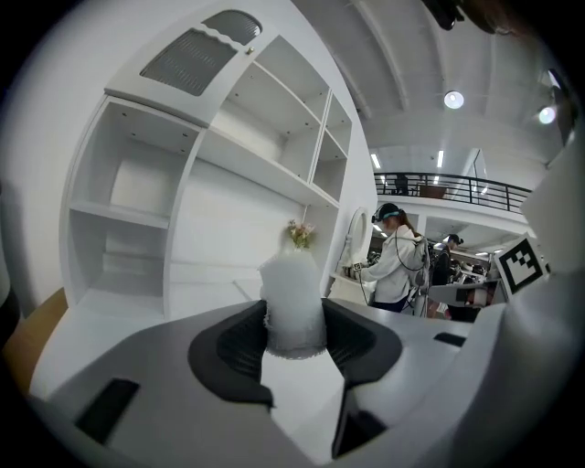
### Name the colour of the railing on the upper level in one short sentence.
The railing is black.

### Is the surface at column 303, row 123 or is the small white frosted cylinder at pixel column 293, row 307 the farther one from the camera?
the surface at column 303, row 123

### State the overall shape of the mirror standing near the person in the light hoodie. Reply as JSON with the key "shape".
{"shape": "oval"}

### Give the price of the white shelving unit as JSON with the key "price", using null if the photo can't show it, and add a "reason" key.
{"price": null, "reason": "The price can't be told from the photo."}

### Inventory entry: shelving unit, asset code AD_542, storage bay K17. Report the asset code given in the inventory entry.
Asset code AD_542

